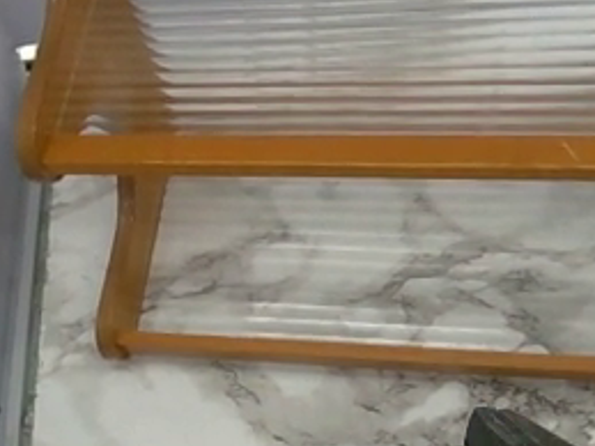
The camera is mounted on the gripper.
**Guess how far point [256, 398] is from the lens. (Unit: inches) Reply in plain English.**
Looks like 20.6 inches.

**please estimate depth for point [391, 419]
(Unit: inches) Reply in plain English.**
Depth: 19.9 inches.

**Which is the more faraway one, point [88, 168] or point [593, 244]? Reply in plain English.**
The farther one is point [593, 244].

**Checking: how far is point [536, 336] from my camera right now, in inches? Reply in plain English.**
It's 20.3 inches away.

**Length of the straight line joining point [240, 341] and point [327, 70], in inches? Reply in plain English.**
I'd say 7.1 inches.

